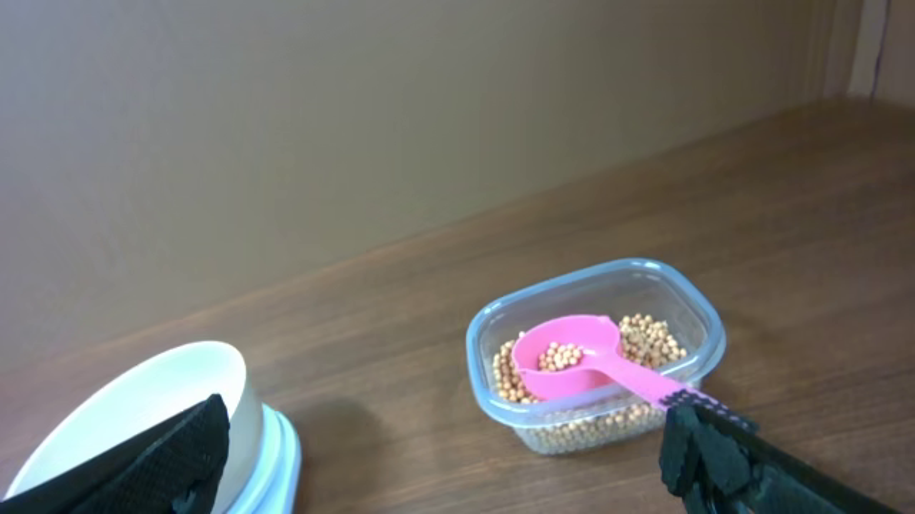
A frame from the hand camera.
- the white bowl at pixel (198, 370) from gripper fingertips (inches): 15
- fingertip-to-pink scoop lateral offset (inches; count right as positive): 3
- the pink scoop forward offset from the jaw tips along the gripper's pointing direction (inches): 6
